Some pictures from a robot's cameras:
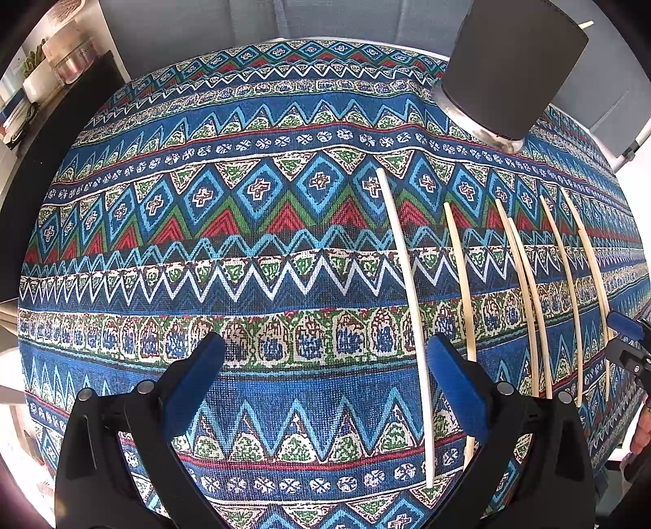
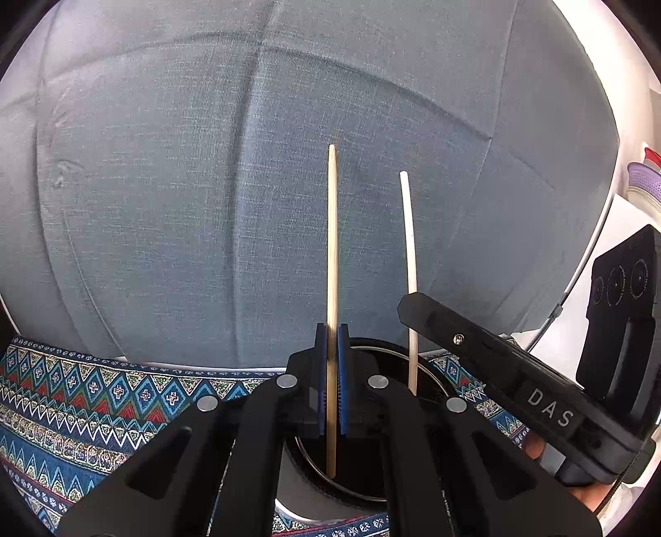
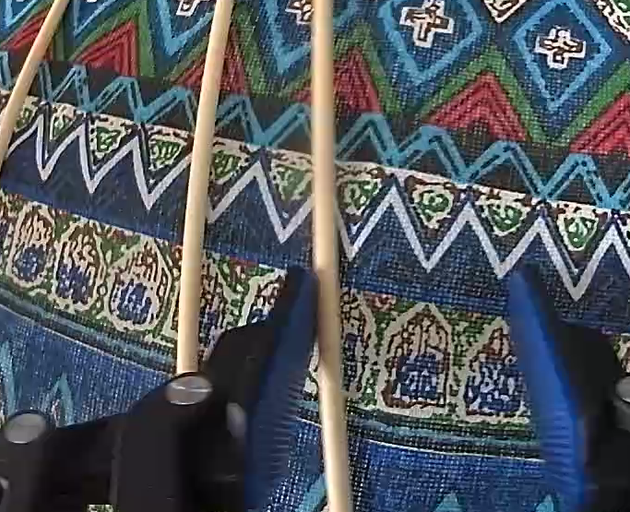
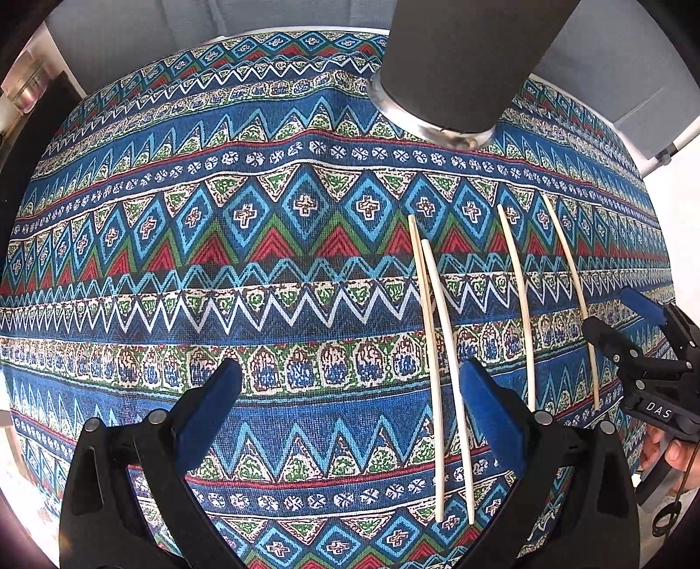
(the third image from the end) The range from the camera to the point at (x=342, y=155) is 6.4 inches.
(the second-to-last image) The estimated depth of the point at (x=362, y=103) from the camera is 5.6 inches.
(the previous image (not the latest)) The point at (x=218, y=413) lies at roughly 3.2 inches from the camera.
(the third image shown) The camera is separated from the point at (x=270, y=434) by 3.3 inches.
